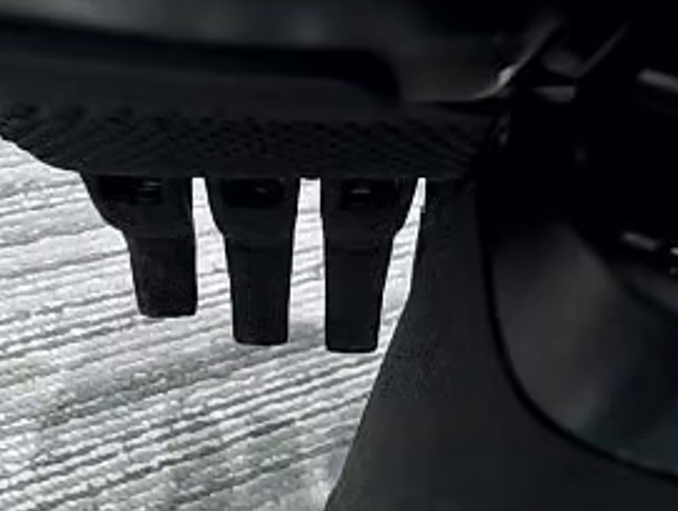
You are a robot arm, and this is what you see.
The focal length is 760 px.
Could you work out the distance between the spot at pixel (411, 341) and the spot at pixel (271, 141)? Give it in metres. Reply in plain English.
The spot at pixel (411, 341) and the spot at pixel (271, 141) are 0.024 m apart.
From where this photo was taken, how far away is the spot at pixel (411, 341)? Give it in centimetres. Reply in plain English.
The camera is separated from the spot at pixel (411, 341) by 7.6 cm.
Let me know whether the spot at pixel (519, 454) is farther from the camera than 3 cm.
yes
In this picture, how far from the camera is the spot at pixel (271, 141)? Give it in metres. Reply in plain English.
The range from the camera to the spot at pixel (271, 141) is 0.076 m.
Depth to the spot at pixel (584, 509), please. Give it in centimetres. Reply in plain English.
In camera coordinates, the spot at pixel (584, 509) has a depth of 6.0 cm.
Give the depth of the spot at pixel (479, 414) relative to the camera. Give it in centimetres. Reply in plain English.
The camera is separated from the spot at pixel (479, 414) by 6.4 cm.
